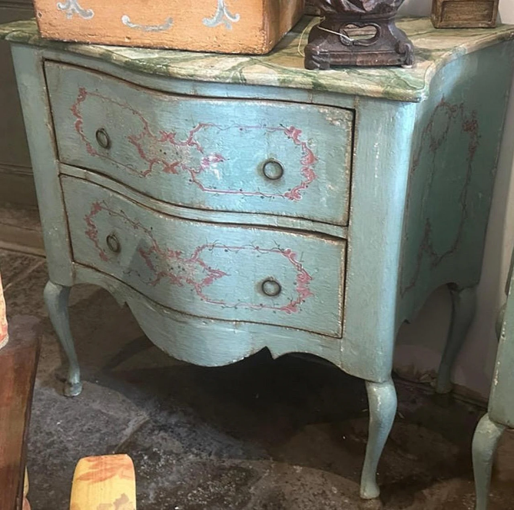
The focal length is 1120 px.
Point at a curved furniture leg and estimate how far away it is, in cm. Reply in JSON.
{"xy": [376, 432], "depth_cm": 243.1}
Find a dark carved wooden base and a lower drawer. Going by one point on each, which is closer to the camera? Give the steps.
Dark carved wooden base: pixel (360, 47), depth ≈ 210.0 cm
Lower drawer: pixel (209, 262), depth ≈ 234.0 cm
Compare the depths: 210.0 < 234.0
Closer to the camera: dark carved wooden base
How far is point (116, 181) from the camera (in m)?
2.431
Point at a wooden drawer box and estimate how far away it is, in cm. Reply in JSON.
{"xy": [206, 146], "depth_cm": 221.5}
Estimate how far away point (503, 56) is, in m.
2.430
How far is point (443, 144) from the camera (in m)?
2.372
